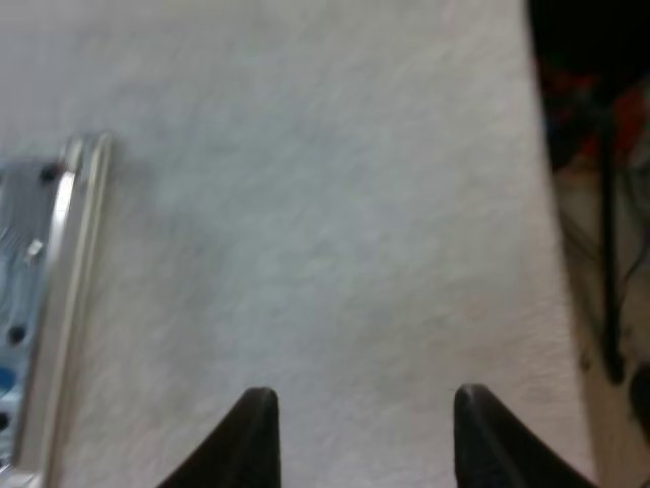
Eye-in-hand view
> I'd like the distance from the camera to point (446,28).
about 19.3 inches
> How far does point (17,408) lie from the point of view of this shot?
about 13.1 inches
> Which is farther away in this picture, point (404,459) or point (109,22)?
point (109,22)
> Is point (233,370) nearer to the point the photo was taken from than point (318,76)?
yes
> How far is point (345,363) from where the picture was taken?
about 15.9 inches
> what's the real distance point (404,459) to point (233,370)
about 4.8 inches
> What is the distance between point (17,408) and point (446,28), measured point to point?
about 15.7 inches
